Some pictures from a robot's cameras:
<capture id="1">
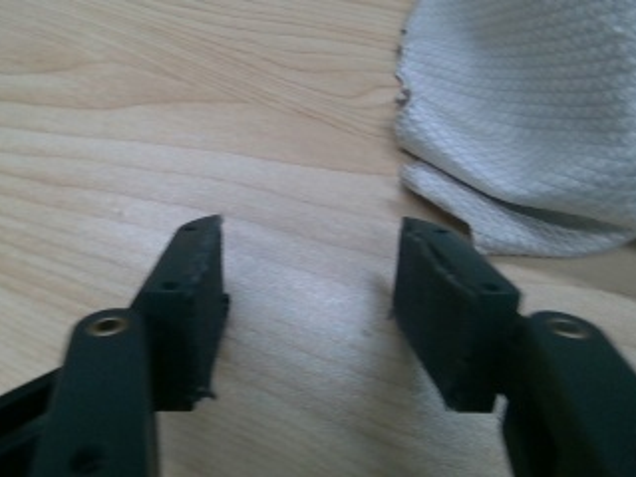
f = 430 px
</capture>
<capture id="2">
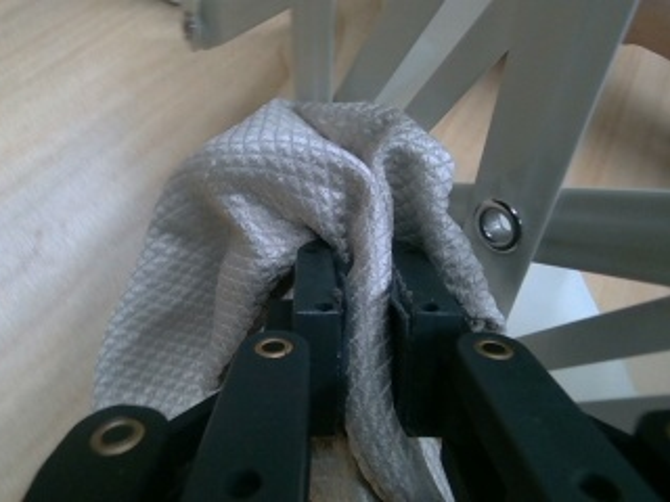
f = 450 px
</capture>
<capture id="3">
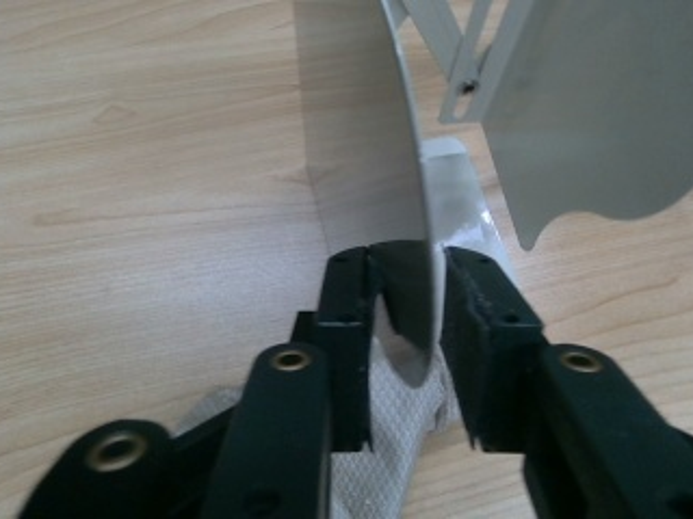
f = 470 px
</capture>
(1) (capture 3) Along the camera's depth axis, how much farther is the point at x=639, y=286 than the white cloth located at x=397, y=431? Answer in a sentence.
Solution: The camera's distance to the point at x=639, y=286 is greater than its distance to the white cloth located at x=397, y=431 by 4.0 cm.
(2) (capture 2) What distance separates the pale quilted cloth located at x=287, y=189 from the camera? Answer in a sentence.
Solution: From where the picture was taken, the pale quilted cloth located at x=287, y=189 is about 9.7 cm away.
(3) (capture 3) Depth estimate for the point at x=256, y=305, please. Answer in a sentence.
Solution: The distance between the lens and the point at x=256, y=305 is 21.8 cm.
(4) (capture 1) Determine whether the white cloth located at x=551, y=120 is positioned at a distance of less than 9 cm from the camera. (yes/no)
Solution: no
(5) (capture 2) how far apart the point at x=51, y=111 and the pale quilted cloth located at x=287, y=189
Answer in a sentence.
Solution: The distance separating the point at x=51, y=111 and the pale quilted cloth located at x=287, y=189 is roughly 11.4 cm.
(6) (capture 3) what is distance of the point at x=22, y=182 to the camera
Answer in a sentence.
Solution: Seen from the camera, the point at x=22, y=182 lies at a depth of 23.7 cm.
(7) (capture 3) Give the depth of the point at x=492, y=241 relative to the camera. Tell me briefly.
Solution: The scene depth at the point at x=492, y=241 is 23.5 cm.
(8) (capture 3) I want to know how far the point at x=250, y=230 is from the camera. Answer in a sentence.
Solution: Looking through the camera, the point at x=250, y=230 is about 23.3 cm away.
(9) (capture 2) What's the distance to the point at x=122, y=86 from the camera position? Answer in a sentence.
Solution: The distance between the lens and the point at x=122, y=86 is 17.0 cm.
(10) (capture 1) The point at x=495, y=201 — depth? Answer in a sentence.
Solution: The camera is separated from the point at x=495, y=201 by 13.0 cm.
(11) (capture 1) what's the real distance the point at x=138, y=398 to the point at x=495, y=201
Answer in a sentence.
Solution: The Euclidean distance from the point at x=138, y=398 to the point at x=495, y=201 measures 11.1 cm.
